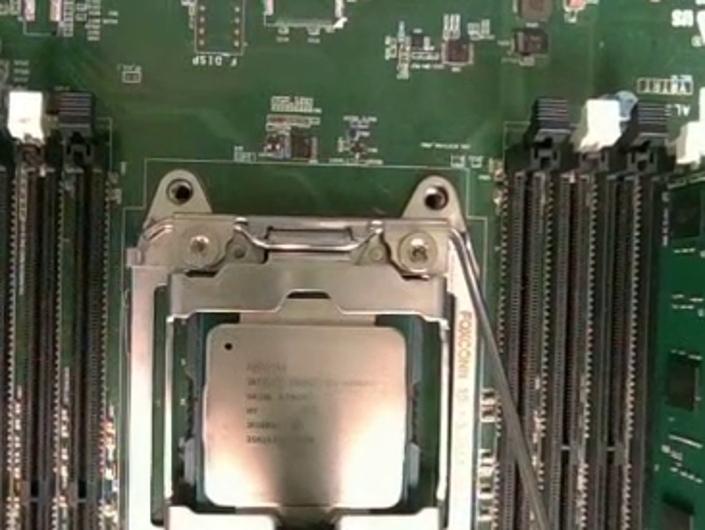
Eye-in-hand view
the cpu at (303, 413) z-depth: 16.0 centimetres
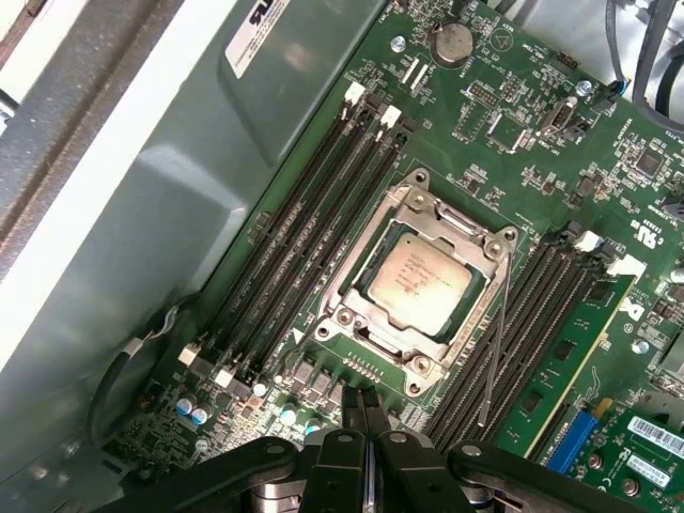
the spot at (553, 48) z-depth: 22.4 centimetres
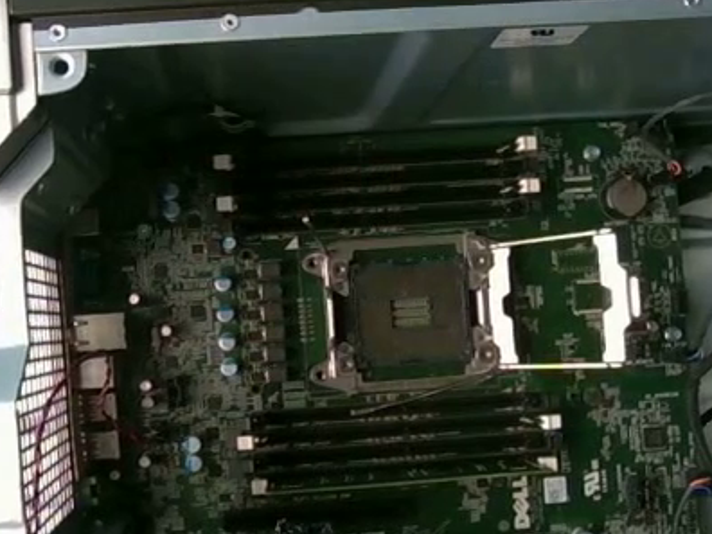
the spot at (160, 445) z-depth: 33.7 centimetres
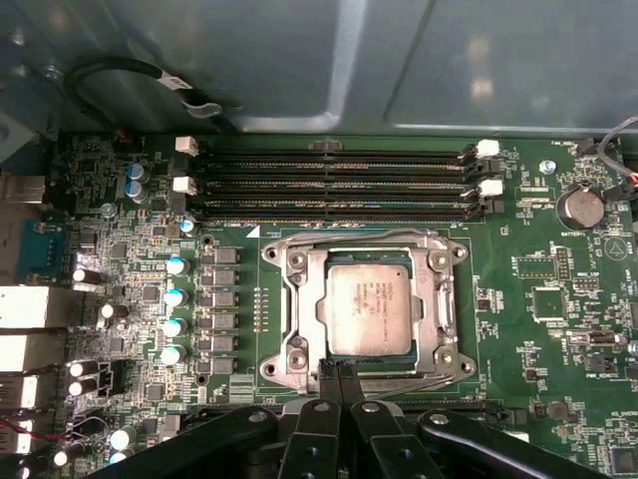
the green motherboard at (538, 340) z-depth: 19.6 centimetres
